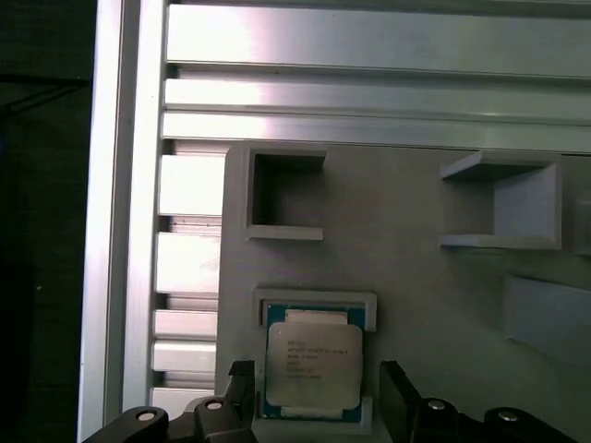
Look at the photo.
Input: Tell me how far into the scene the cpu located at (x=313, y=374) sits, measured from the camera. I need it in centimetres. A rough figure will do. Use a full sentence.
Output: The cpu located at (x=313, y=374) appears at a camera distance of 16 centimetres.
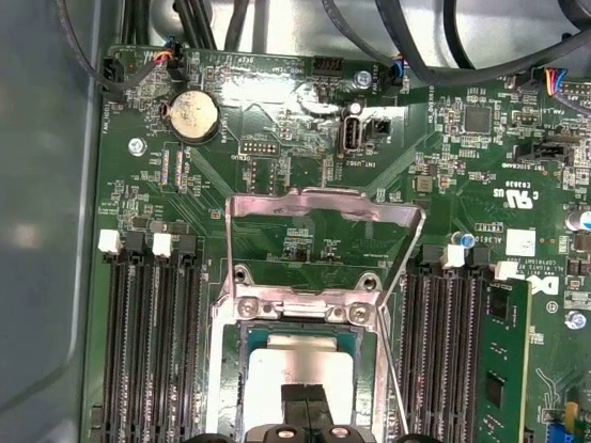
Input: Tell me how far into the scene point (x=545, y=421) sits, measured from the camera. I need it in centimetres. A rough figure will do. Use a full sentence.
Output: Point (x=545, y=421) appears at a camera distance of 19 centimetres.
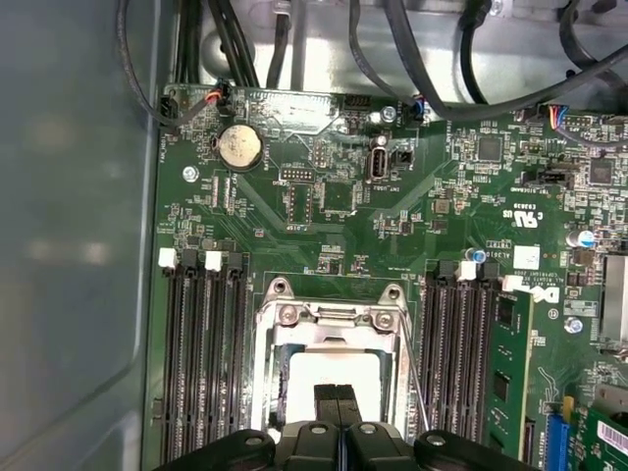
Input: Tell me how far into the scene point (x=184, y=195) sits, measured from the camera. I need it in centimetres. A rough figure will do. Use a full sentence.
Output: Point (x=184, y=195) appears at a camera distance of 19 centimetres.
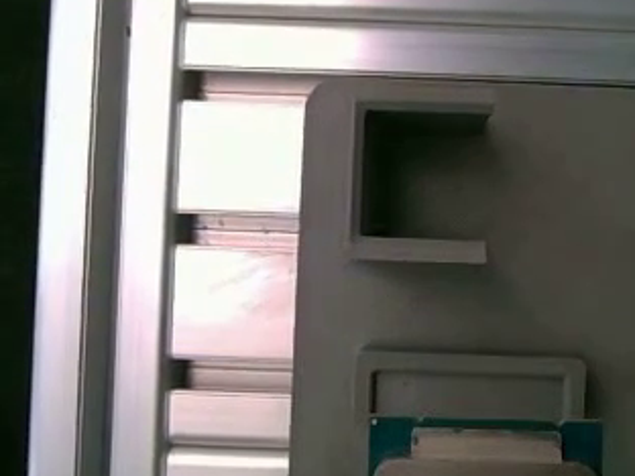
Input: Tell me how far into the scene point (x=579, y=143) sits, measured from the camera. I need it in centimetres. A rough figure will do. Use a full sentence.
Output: Point (x=579, y=143) appears at a camera distance of 21 centimetres.
